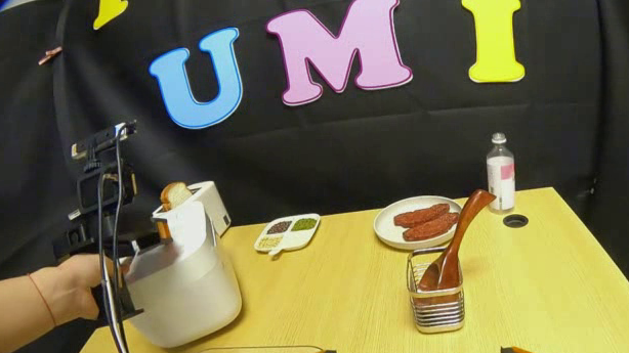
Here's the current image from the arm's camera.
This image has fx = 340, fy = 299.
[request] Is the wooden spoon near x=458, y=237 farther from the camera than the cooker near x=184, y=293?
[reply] no
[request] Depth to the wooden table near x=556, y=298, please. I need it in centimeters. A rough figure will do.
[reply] Around 35 centimeters.
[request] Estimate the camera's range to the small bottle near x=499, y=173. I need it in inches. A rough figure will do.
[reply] The depth is 24 inches.
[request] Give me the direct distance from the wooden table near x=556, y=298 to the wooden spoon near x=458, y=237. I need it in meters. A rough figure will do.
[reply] I'd say 0.19 meters.
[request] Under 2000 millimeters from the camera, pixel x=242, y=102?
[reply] yes
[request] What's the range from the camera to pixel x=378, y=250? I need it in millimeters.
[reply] Roughly 654 millimeters from the viewpoint.
